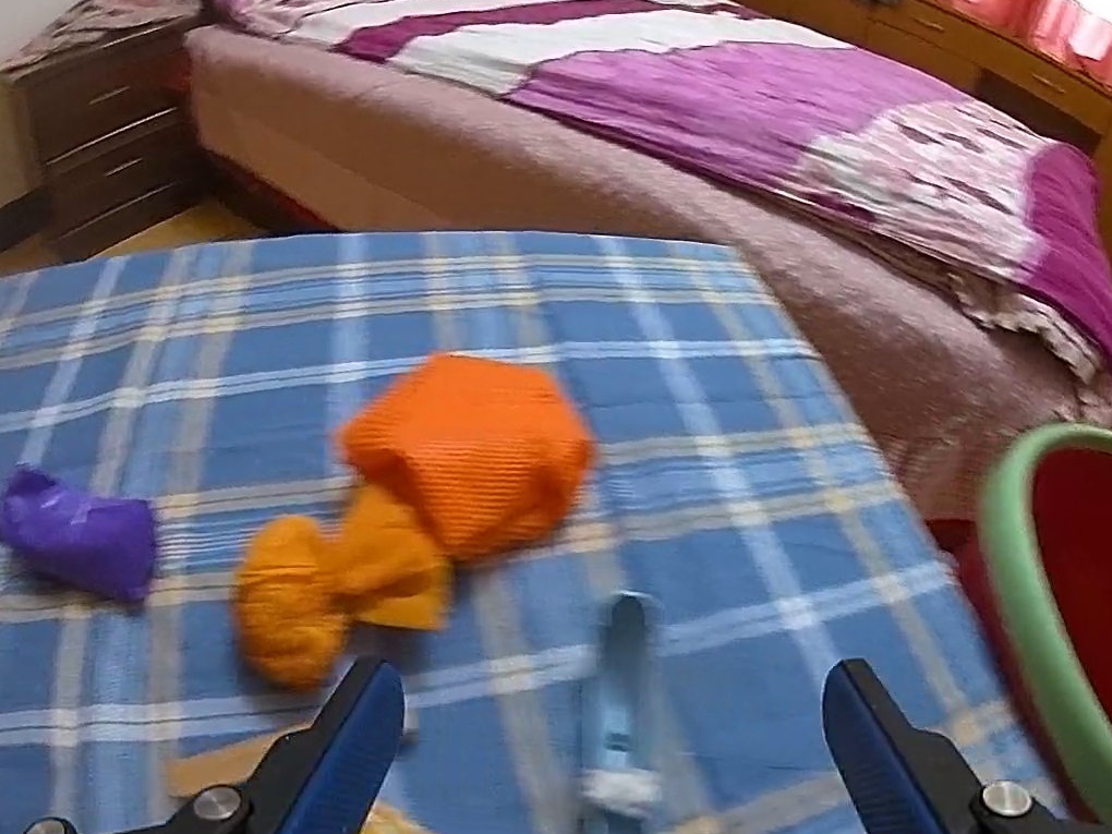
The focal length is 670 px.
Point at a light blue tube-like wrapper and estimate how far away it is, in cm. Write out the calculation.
Location: (624, 717)
Opposite edges: (578, 721), (650, 722)
Apparent size = sqrt((650 - 578)**2 + (722 - 721)**2) = 72 px
Actual size ~ 2.2 cm
Depth = focal length * actual size / apparent size = 670 * 2.2 / 72 = 20.5 cm
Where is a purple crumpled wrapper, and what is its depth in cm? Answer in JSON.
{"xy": [79, 532], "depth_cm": 17.1}
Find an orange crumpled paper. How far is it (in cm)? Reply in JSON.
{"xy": [433, 499], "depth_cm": 20.0}
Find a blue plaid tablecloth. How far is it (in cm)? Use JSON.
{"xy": [84, 336], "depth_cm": 25.7}
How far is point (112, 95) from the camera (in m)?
0.977
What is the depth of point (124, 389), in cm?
24.1
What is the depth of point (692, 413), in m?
0.301
